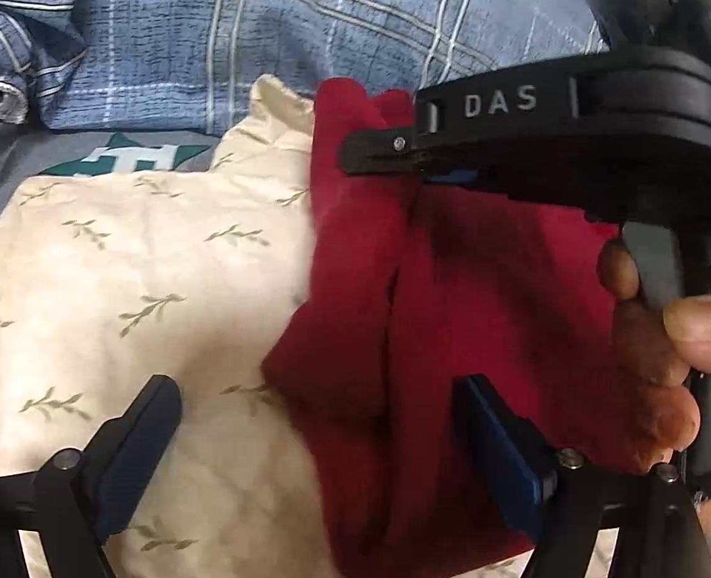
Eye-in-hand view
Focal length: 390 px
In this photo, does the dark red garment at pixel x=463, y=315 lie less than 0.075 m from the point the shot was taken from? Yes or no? no
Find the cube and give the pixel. There isn't a cube in this view.
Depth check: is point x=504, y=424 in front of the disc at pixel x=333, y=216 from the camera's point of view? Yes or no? I don't see any disc in this image.
